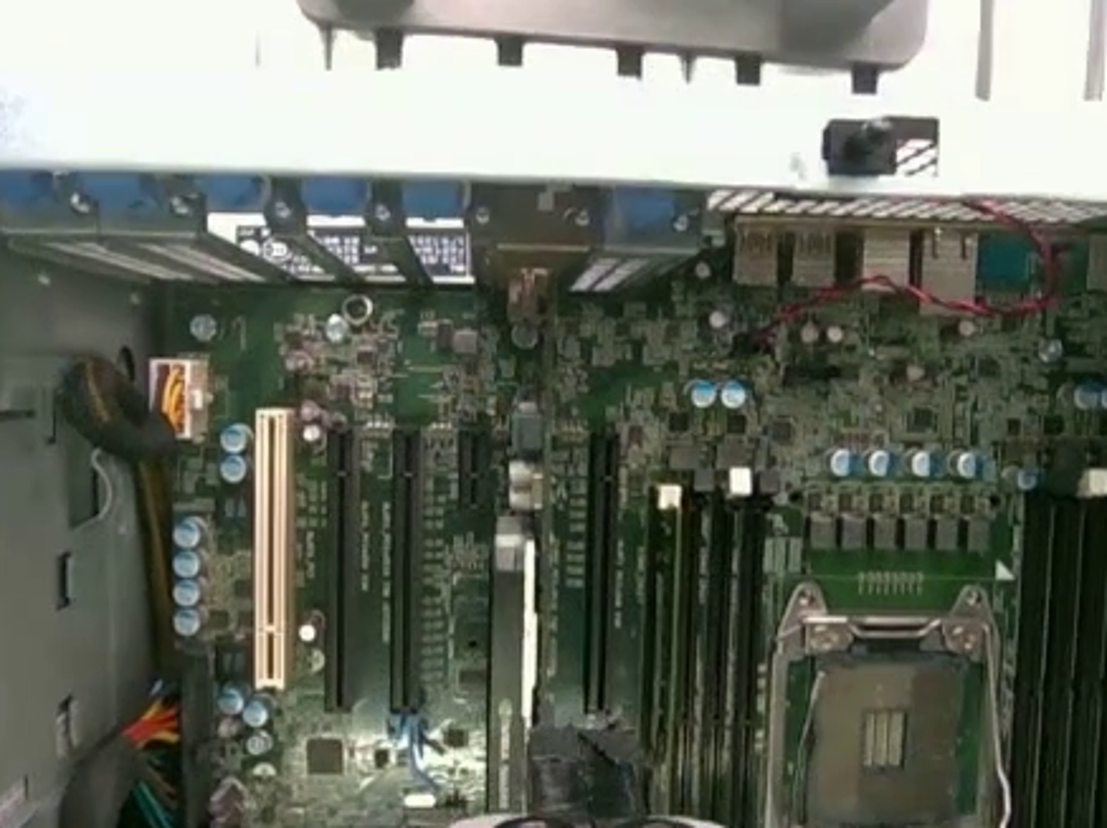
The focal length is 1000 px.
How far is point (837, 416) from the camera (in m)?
0.321
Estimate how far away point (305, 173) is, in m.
0.164
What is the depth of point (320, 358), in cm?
31.3
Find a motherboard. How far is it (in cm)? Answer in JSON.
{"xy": [700, 512], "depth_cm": 31.7}
